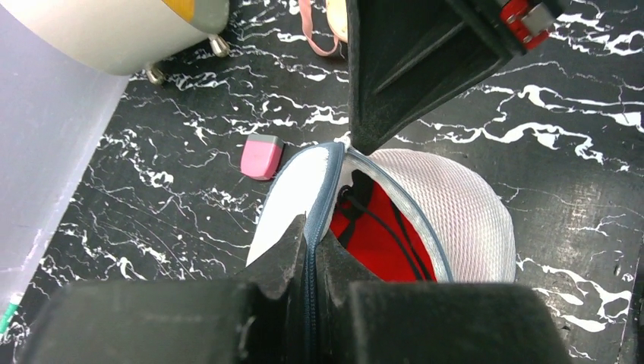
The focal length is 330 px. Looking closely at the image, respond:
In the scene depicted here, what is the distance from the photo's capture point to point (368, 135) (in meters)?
0.165

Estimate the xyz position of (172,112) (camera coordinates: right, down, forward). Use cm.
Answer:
(-21.9, -11.1, 50.0)

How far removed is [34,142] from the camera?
1.627ft

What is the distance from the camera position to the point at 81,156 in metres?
0.550

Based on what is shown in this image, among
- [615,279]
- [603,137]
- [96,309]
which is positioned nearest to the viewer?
[96,309]

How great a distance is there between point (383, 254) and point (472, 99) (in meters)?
0.229

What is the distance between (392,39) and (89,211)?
54.6cm

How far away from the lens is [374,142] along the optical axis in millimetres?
167

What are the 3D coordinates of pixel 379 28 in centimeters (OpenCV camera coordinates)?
(2.5, -6.3, 13.1)

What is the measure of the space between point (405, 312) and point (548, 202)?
318mm

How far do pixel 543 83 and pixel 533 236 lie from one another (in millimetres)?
150

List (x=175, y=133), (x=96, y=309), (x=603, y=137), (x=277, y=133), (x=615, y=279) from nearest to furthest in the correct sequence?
(x=96, y=309)
(x=615, y=279)
(x=603, y=137)
(x=277, y=133)
(x=175, y=133)

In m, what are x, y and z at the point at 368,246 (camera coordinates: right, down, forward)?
(0.030, 0.035, 0.188)

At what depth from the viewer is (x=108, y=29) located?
0.386 metres

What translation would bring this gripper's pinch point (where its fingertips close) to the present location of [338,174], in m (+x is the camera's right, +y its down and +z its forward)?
(0.011, -0.023, -0.013)

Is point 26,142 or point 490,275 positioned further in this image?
point 26,142

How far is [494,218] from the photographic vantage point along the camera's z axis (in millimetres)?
182

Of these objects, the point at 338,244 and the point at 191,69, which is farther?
the point at 191,69

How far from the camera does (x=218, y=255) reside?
0.395 metres

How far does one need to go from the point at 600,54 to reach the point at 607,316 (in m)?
0.233

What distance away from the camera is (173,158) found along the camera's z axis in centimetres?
47.1

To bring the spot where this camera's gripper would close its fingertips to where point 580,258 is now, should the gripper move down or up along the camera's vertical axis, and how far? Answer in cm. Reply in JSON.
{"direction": "down", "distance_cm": 4.1}

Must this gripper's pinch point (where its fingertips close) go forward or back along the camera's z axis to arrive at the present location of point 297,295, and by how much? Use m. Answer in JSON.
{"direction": "back", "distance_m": 0.067}

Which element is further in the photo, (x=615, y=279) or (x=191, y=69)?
(x=191, y=69)

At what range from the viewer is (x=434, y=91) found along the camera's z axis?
145 millimetres

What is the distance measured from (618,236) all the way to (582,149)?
7.7cm

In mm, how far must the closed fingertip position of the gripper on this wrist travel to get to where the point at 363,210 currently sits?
46
